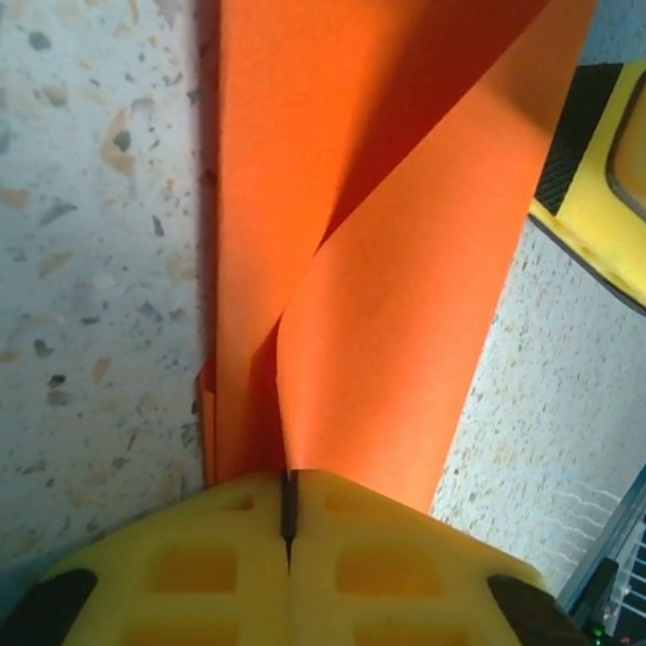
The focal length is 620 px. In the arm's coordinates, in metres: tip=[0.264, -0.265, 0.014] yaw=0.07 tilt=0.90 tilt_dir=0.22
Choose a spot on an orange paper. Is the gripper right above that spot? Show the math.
Orange paper: pixel (403, 35)
Where the gripper would land: (268, 492)
Gap right in the picture: about 0.022 m
Gap up in the picture: about 0.066 m
Picture right, in the arm's axes = (cos(yaw), sin(yaw)) = (cos(0.07), sin(0.07)) = (0.998, 0.070)
Picture up, in the arm's axes = (-sin(yaw), cos(yaw)) = (-0.070, 0.998)
Move = gap right * picture right + gap up * picture up = 0.022 * (0.998, 0.070) + 0.066 * (-0.070, 0.998) = (0.017, 0.067) m
Goal = tip + move = (0.264, -0.265) + (0.017, 0.067) = (0.281, -0.198) m
Distance to move = sqrt(0.017^2 + 0.067^2) = 0.069 m
Lined up (within 0.02 m)? 0.069 >= 0.02, so no
